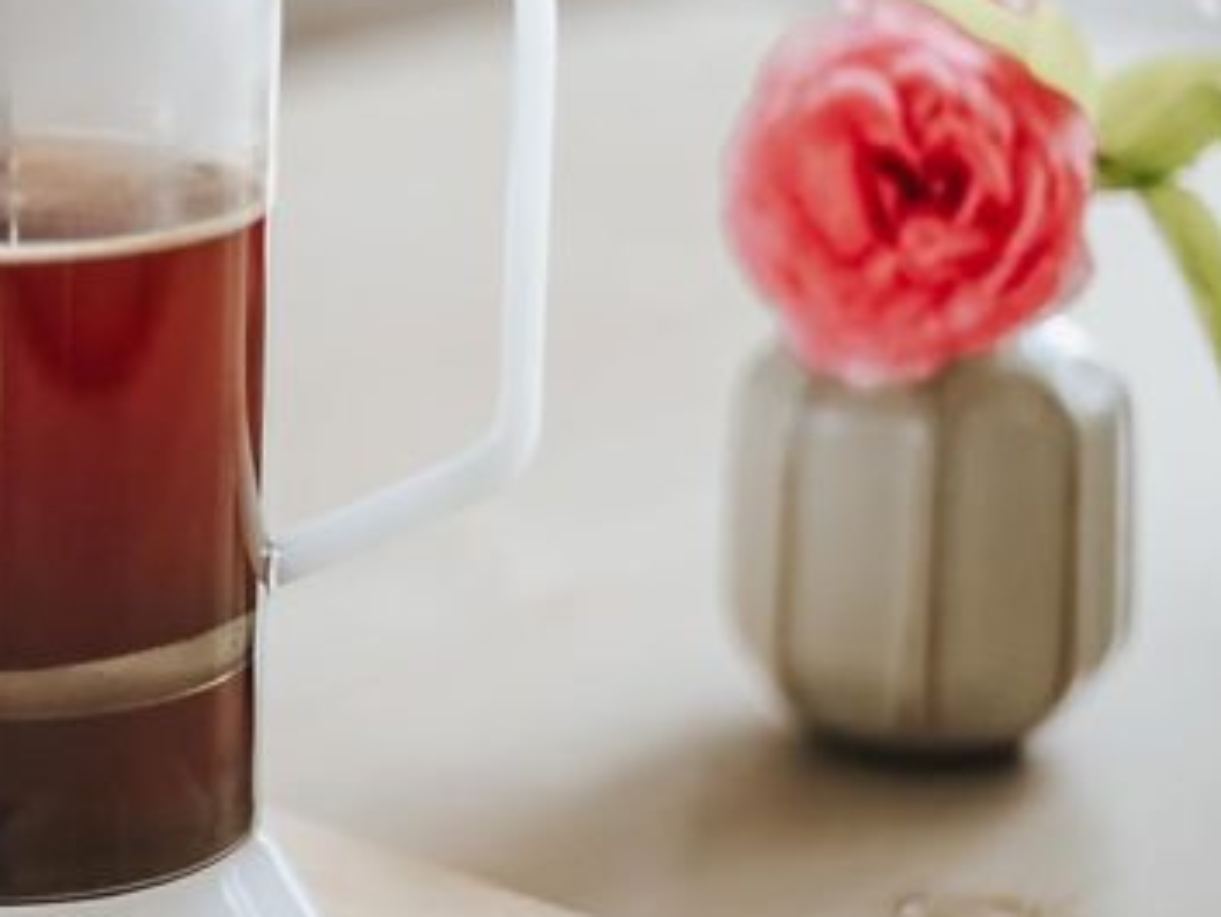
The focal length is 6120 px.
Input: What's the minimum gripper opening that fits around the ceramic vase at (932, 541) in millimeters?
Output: ~80 millimeters
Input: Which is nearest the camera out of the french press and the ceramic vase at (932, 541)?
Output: the french press
